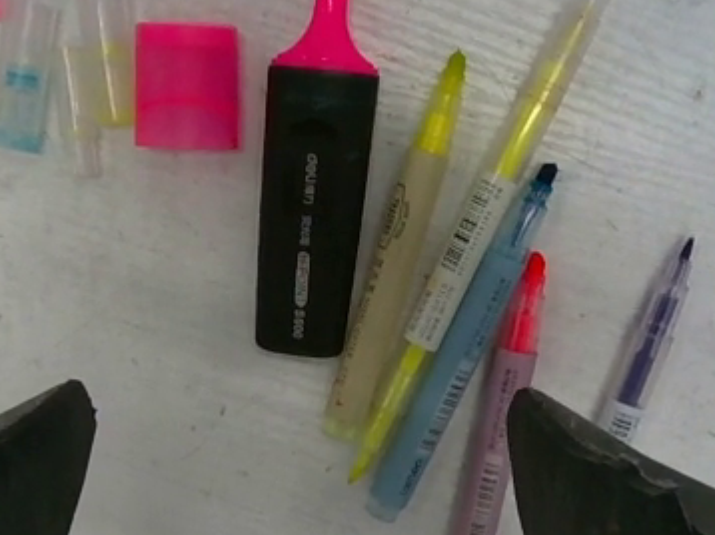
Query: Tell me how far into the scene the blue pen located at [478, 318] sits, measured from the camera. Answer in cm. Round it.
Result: 20 cm
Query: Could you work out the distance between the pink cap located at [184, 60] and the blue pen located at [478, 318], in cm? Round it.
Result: 10 cm
